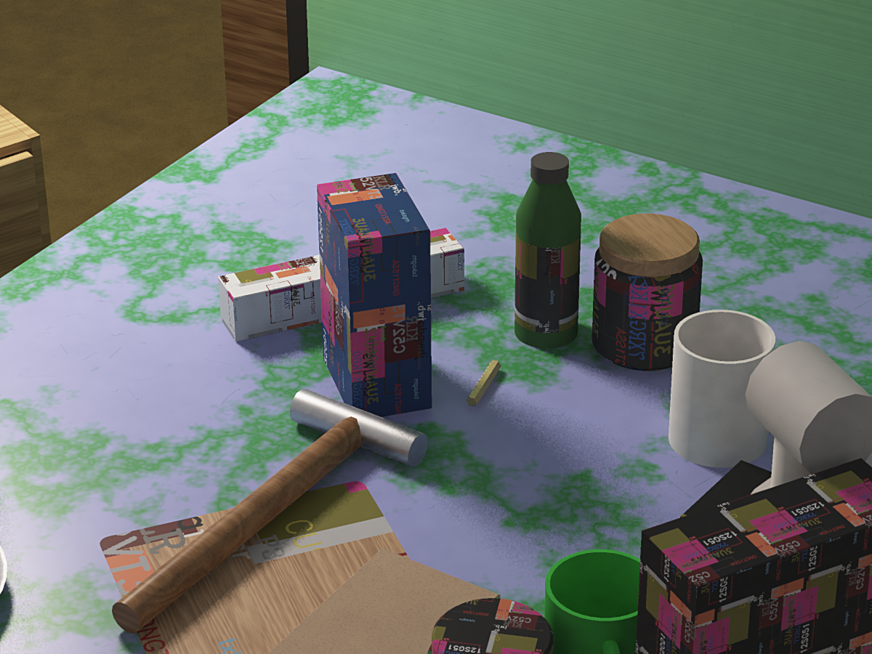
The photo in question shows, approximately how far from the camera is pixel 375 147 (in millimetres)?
2226

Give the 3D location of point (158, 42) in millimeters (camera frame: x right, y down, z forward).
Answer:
(-508, -521, 4356)

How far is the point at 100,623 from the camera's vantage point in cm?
163.6

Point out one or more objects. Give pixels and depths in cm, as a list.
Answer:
- hammer [272, 498]: 172.0 cm
- bottle [547, 256]: 188.3 cm

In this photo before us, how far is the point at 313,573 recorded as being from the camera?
5.516 feet

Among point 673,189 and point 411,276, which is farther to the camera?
point 673,189

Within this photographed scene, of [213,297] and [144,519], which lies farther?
[213,297]

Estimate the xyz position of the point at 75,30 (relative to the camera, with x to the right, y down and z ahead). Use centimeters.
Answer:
(-66.6, -54.9, 440.3)

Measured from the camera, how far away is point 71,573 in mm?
1683

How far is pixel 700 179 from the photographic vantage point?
2168 millimetres

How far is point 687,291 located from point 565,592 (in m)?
0.404

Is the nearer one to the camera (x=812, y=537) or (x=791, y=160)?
(x=812, y=537)

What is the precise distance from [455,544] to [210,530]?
176 mm

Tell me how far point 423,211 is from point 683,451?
1.408 ft

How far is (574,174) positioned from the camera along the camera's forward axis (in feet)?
7.149

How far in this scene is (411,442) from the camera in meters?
1.775

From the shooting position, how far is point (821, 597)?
1.358m

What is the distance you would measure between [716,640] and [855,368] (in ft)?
2.008
